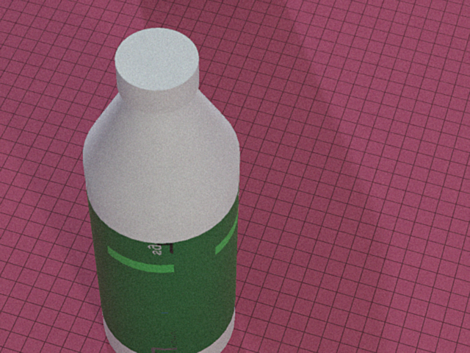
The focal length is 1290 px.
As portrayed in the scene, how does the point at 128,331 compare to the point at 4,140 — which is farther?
the point at 4,140

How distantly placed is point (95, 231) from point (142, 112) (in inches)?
3.01

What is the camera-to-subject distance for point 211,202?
491 millimetres

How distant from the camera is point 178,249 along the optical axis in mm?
505

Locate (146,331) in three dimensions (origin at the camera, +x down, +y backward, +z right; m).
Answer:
(0.067, -0.557, -0.038)

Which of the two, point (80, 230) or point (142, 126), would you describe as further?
point (80, 230)

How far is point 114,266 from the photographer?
527 mm

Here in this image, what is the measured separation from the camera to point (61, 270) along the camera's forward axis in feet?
2.031

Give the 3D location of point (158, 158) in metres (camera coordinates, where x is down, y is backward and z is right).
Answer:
(-0.007, -0.475, -0.028)

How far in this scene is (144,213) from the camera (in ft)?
1.595

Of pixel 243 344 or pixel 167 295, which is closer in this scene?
pixel 167 295

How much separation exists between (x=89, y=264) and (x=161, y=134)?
167 mm

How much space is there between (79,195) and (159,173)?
175 mm

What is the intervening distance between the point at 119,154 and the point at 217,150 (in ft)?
0.122

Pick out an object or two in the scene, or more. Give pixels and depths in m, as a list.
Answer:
- bottle (163, 203): 0.484 m

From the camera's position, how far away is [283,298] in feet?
2.007

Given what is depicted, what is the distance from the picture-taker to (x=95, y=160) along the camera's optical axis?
0.491 meters

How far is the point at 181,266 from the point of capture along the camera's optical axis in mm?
516
